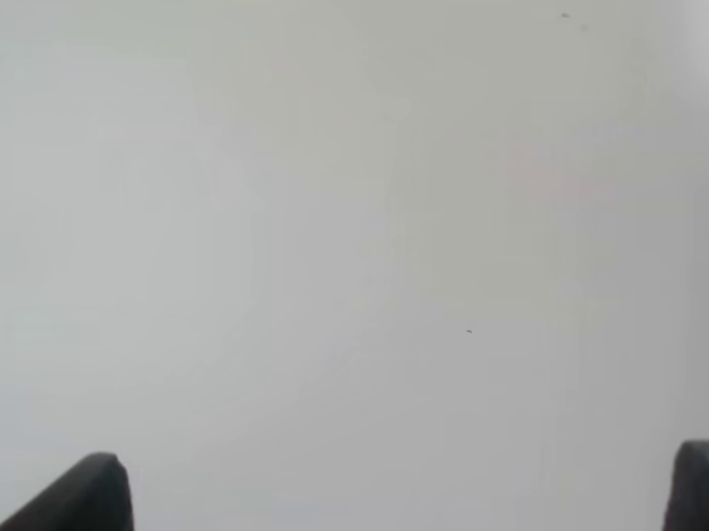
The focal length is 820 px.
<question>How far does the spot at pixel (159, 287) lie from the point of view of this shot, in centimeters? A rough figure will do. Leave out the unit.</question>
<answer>36</answer>
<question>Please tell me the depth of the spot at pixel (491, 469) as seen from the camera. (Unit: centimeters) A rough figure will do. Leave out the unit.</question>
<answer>34</answer>
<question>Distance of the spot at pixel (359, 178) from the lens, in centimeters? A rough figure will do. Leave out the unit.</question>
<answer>34</answer>
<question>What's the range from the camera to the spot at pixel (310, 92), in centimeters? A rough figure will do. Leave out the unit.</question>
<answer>34</answer>
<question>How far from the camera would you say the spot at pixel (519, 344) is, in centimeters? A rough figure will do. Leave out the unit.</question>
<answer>34</answer>
